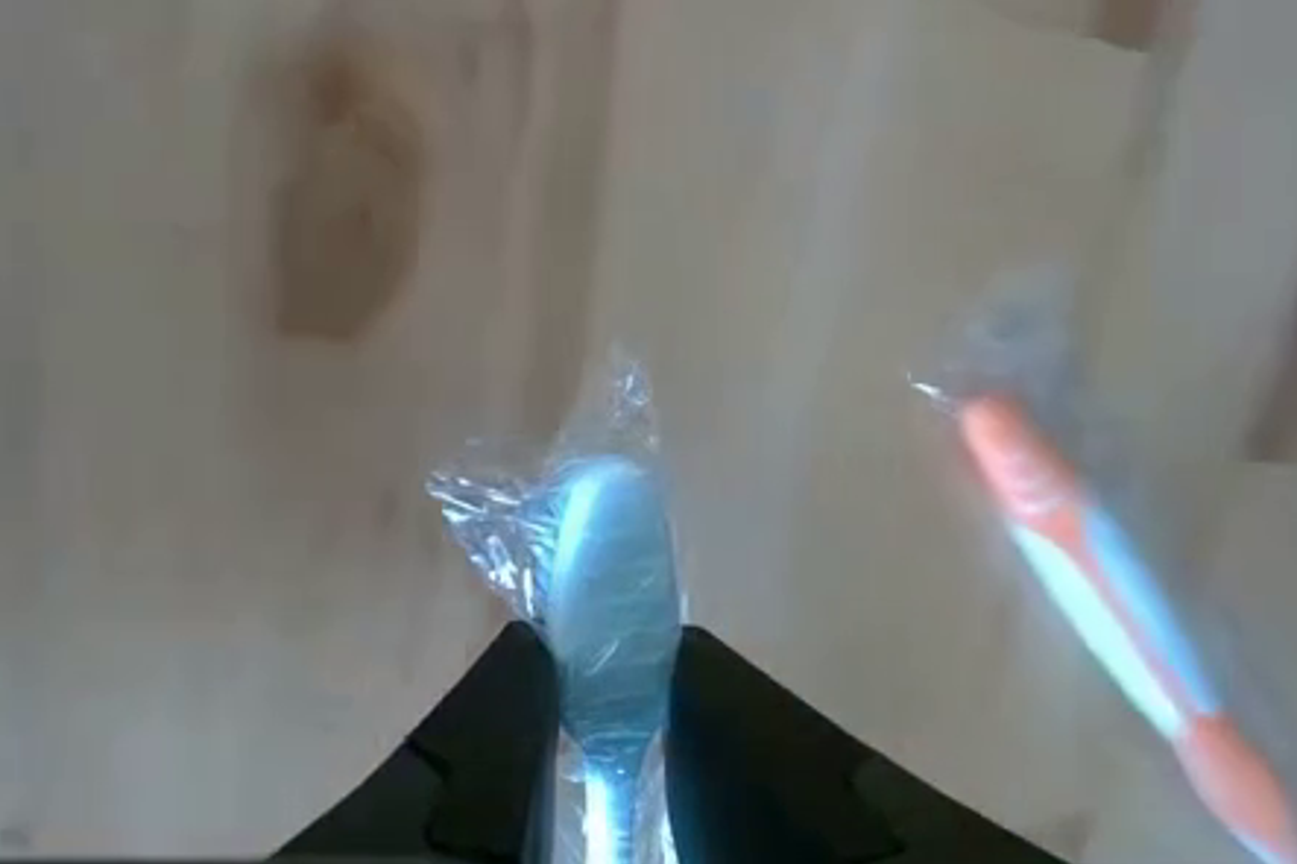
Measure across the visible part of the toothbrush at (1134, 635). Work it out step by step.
Real span ≈ 1.5 cm
Edges: (1102, 660), (1170, 610)
Span in pixels = sqrt((1170 - 1102)^2 + (660 - 610)^2) = 84 px
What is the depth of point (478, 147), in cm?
11.0
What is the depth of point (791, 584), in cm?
14.1
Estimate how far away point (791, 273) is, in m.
0.126
